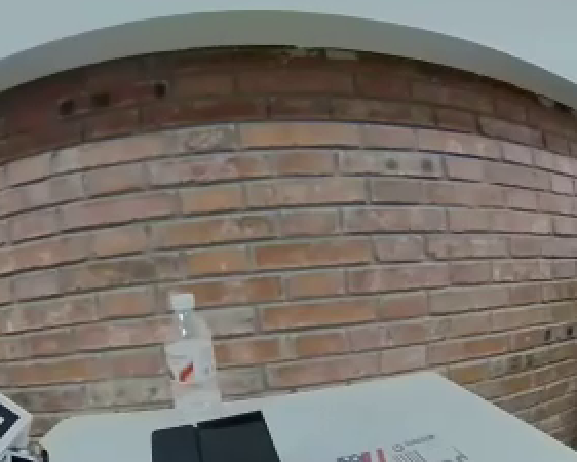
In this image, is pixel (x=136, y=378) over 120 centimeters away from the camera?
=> nope
